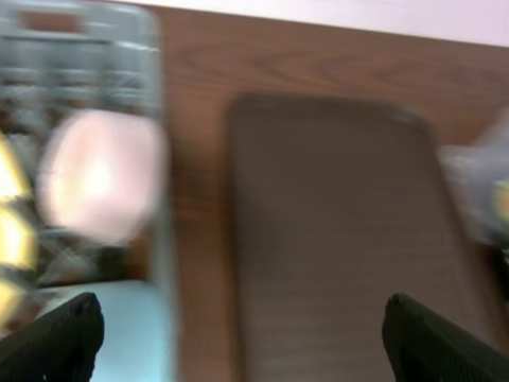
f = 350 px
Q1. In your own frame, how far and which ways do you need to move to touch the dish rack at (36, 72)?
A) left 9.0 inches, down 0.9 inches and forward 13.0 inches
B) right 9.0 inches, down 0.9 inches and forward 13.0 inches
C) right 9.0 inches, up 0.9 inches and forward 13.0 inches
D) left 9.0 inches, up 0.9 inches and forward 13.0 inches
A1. D) left 9.0 inches, up 0.9 inches and forward 13.0 inches

